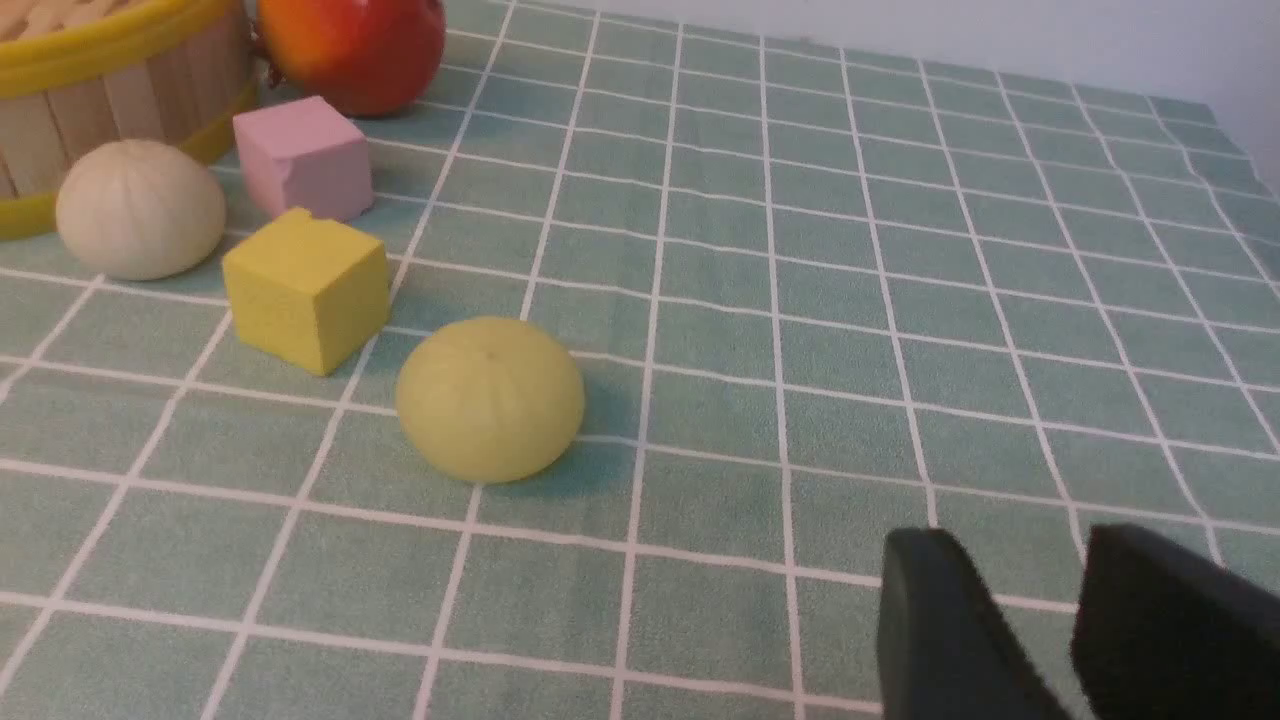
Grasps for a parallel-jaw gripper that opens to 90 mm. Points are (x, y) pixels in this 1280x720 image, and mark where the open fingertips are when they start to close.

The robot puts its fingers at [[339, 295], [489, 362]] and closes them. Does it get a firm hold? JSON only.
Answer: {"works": false, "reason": "finger_hits_object"}

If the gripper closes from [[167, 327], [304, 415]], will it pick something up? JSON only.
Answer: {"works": false, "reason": "slips"}

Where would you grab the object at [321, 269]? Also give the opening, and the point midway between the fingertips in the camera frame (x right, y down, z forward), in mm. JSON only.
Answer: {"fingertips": [[192, 346], [406, 269]], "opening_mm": 76, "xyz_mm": [-120, -24, 310]}

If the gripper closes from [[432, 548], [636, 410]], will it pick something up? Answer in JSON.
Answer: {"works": false, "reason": "slips"}

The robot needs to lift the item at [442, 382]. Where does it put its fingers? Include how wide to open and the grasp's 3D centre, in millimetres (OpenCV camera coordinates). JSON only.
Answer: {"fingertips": [[362, 421], [615, 423]], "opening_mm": 77, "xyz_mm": [-52, 14, 283]}

